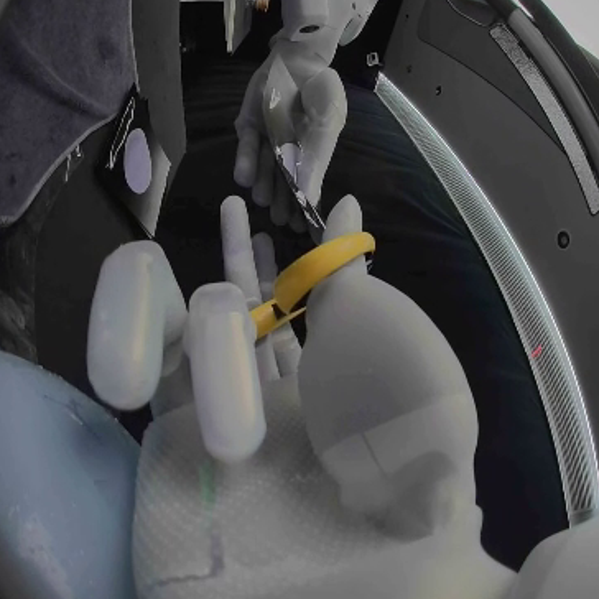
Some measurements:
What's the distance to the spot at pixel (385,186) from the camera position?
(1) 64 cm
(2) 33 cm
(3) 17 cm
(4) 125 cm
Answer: 4
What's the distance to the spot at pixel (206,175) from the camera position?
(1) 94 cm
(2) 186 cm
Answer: 1
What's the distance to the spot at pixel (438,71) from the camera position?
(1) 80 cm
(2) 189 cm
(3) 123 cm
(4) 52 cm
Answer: 3
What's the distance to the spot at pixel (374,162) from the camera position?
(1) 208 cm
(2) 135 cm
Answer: 2
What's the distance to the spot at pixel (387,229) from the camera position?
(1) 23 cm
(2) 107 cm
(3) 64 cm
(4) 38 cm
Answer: 2
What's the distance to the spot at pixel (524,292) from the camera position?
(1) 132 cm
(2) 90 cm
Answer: 2
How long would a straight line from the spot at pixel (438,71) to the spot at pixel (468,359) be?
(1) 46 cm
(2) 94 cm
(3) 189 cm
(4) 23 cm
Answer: 3
